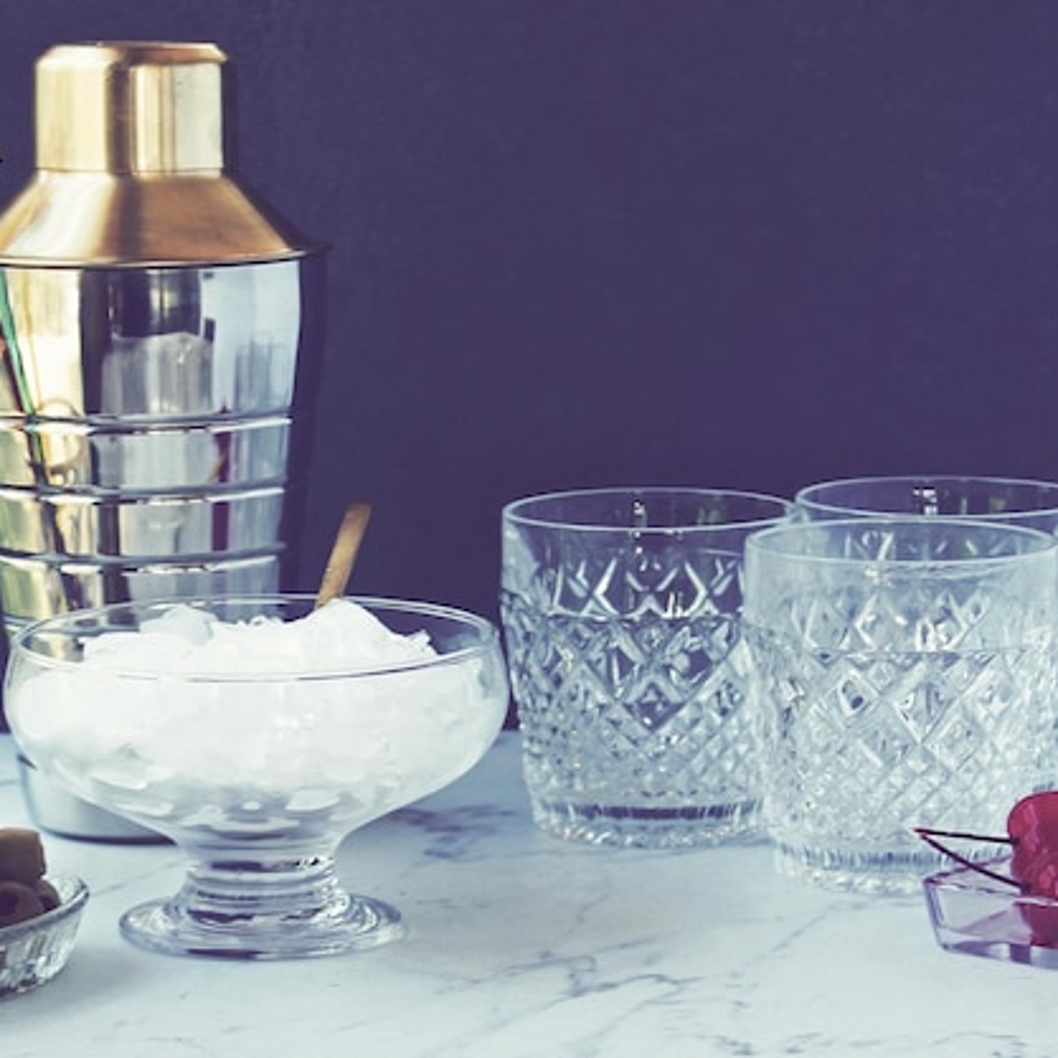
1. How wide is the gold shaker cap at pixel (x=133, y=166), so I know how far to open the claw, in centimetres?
roughly 7.9 centimetres
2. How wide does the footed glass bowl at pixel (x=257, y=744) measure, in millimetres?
117 millimetres wide.
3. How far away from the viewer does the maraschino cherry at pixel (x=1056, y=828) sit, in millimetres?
1031 millimetres, roughly.
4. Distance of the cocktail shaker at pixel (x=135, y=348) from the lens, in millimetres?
1120 millimetres or so.
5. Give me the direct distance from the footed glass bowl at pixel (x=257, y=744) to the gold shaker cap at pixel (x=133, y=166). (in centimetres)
Close to 18.8 centimetres.
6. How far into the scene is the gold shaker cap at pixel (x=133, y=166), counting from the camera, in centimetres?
Somewhere near 112.9 centimetres.
